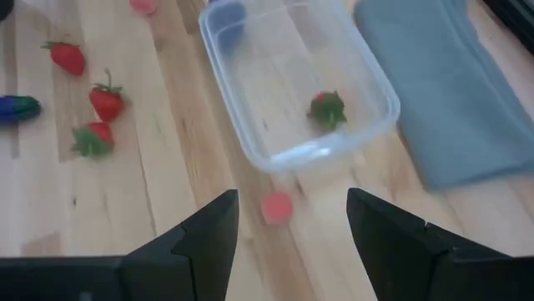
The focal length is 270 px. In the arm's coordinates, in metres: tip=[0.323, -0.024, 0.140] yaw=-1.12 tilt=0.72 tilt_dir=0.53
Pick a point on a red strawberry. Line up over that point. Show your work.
Red strawberry: at (65, 53)
Going straight down, the gripper lands at: (290, 230)
Error right in the image ≈ -0.260 m
Error up in the image ≈ 0.196 m
Image right, in the arm's axes = (cos(yaw), sin(yaw)) = (cos(-1.12), sin(-1.12)) = (0.436, -0.900)
Image up, in the arm's axes = (-sin(yaw), cos(yaw)) = (0.900, 0.436)
Move = error right × image right + error up × image up = -0.260 × (0.436, -0.900) + 0.196 × (0.900, 0.436) = (0.063, 0.319) m
Goal = tip + move = (0.323, -0.024) + (0.063, 0.319) = (0.386, 0.295) m
Length of the move = √(0.063² + 0.319²) = 0.325 m
Lined up before the move (within 0.02 m)? 0.325 ≥ 0.02, so no
